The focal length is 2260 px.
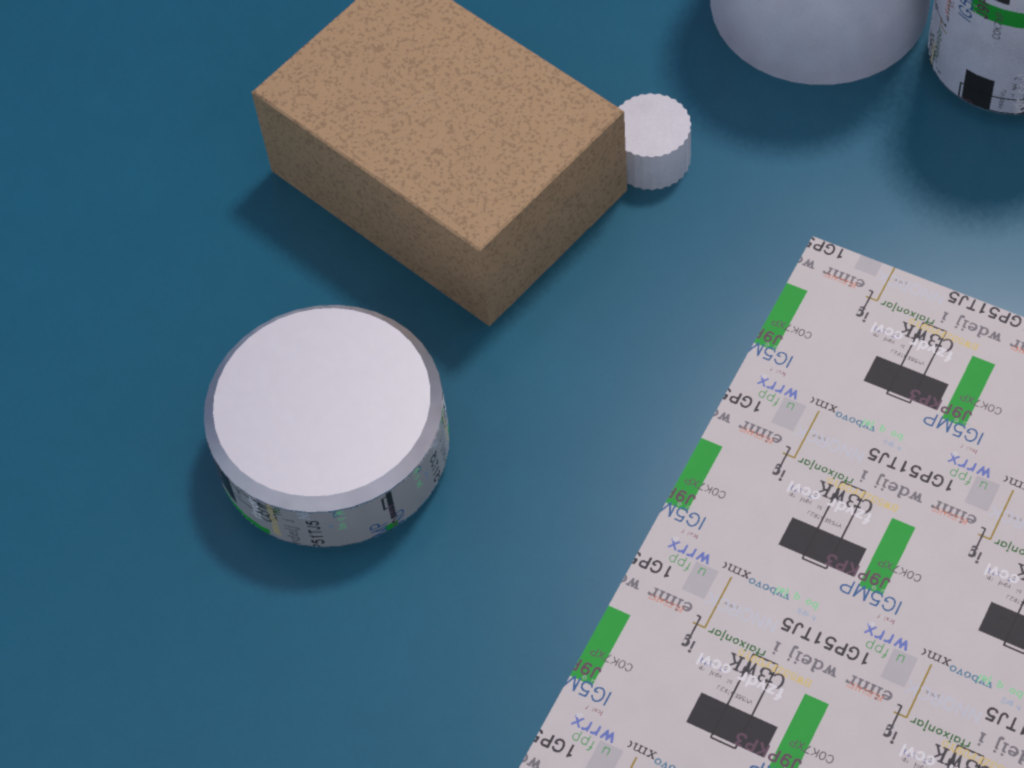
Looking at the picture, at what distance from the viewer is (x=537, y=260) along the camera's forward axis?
2.788ft

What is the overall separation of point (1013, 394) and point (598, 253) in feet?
0.538

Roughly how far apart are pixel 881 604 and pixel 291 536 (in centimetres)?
20.7

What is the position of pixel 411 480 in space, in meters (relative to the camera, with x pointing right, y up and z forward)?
(-0.035, -0.034, 0.788)

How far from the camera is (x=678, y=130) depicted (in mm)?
866

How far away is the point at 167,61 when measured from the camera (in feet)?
3.040

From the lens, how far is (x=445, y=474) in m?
0.819

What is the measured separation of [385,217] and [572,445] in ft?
0.367

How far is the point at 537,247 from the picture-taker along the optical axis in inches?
33.19

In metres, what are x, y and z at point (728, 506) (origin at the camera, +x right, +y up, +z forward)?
(0.077, -0.044, 0.804)

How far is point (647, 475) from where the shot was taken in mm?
813

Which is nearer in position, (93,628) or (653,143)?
(93,628)

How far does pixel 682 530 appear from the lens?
2.627 feet

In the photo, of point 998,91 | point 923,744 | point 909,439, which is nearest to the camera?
point 923,744

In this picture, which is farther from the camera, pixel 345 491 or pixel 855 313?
pixel 855 313

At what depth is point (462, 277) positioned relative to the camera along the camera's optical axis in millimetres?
834

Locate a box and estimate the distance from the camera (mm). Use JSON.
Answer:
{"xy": [444, 145], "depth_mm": 831}

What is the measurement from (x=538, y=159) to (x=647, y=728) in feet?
0.691
